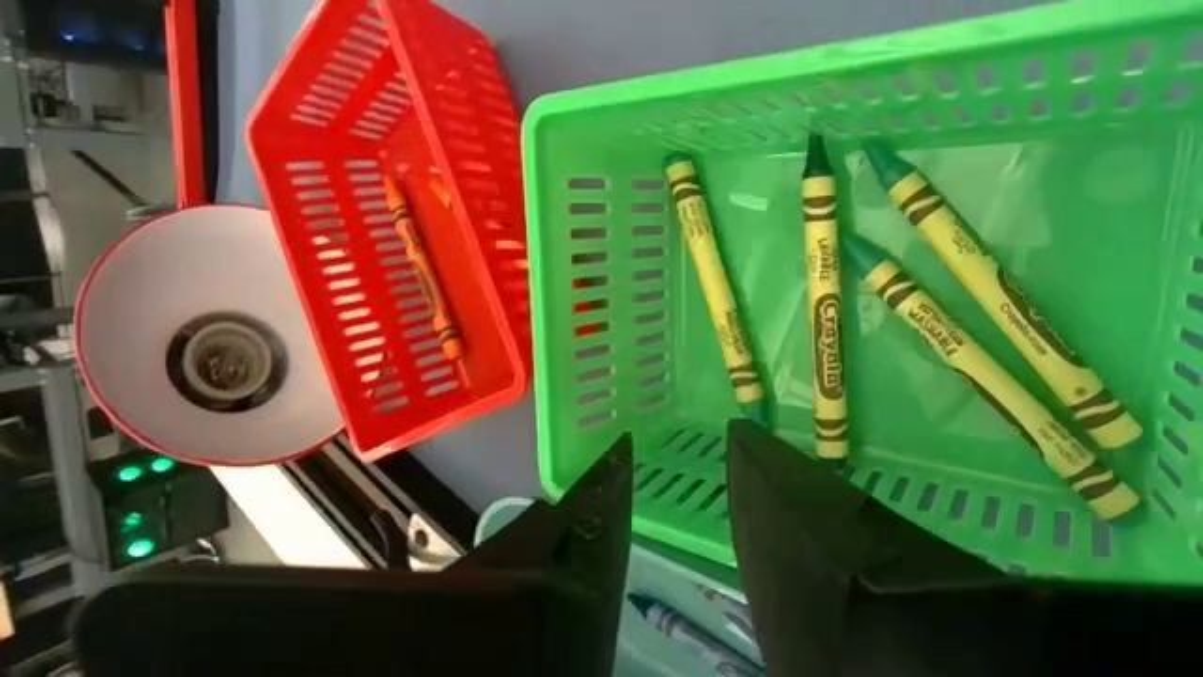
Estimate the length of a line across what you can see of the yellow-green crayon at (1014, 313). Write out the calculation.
Actual size: about 8.9 cm
Opposite edges: (868, 143), (1125, 442)
Size in pixels = sqrt((1125 - 868)^2 + (442 - 143)^2) = 394 px
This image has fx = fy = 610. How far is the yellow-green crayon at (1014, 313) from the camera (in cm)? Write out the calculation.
Distance from the camera = focal length * actual size / size in pixels = 610 * 8.9 / 394 = 13.8 cm
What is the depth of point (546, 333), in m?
0.171
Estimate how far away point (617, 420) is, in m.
0.195
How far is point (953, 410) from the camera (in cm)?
15.9
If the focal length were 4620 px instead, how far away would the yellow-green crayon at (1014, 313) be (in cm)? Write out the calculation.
Distance from the camera = focal length * actual size / size in pixels = 4620 * 8.9 / 394 = 104.4 cm
